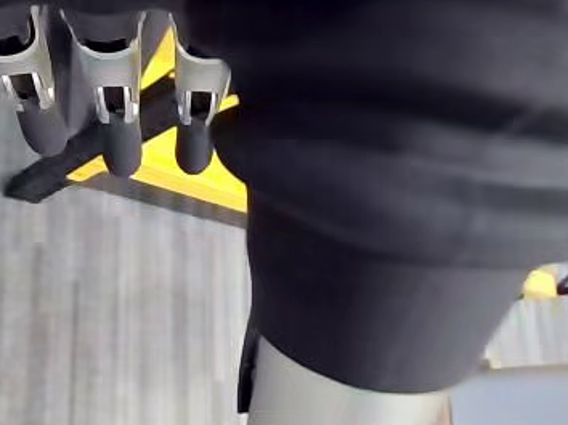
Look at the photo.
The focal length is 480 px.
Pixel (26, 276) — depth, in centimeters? 61.3 cm from the camera.
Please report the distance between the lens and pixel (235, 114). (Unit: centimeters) 7.9 cm from the camera.
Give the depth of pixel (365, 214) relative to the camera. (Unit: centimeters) Somewhere near 6.9 cm.
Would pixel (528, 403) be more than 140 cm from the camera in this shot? No
